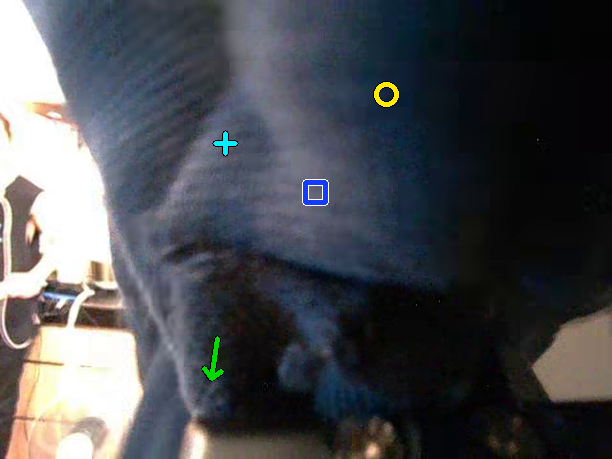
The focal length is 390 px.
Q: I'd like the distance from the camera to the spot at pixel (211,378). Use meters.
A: 0.068m
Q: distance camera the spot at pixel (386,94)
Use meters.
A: 0.063m
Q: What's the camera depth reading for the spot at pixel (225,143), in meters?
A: 0.072m
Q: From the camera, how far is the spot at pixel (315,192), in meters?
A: 0.070m
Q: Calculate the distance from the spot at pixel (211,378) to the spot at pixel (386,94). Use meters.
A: 0.057m
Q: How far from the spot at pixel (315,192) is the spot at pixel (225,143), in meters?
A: 0.019m
